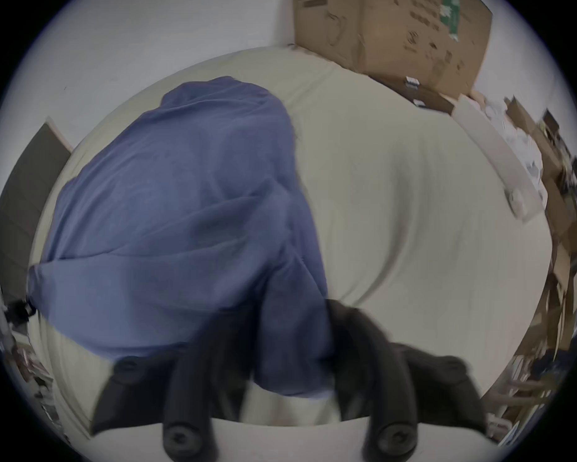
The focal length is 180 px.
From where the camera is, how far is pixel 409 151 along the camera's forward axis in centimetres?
16.0

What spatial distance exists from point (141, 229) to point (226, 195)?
9.7 cm

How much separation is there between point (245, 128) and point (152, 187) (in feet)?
0.395

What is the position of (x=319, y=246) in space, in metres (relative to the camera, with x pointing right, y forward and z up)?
(0.022, 0.122, -0.011)

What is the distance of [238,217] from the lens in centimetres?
13.6

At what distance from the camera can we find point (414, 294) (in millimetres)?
102

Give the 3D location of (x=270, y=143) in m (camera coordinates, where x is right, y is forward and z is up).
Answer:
(-0.018, 0.163, 0.088)

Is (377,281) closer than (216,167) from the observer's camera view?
Yes

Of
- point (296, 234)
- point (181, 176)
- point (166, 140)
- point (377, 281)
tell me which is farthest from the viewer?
point (166, 140)

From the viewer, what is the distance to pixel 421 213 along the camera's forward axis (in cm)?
12.8

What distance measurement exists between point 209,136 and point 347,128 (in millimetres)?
158

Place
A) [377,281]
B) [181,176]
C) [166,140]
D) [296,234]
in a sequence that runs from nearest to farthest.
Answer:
[377,281]
[296,234]
[181,176]
[166,140]

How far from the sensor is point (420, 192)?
13.7cm

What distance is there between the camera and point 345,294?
4.23 inches

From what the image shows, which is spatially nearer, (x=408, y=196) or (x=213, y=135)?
(x=408, y=196)

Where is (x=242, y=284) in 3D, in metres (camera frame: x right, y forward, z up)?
(-0.031, 0.113, -0.036)

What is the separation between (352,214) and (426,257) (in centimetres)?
7.2

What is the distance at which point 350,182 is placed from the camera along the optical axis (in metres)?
0.143

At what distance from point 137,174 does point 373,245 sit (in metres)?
0.269

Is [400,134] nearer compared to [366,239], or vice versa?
[366,239]

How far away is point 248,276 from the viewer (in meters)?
0.114

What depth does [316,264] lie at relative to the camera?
11.8 cm

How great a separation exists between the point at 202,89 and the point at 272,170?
0.248 metres
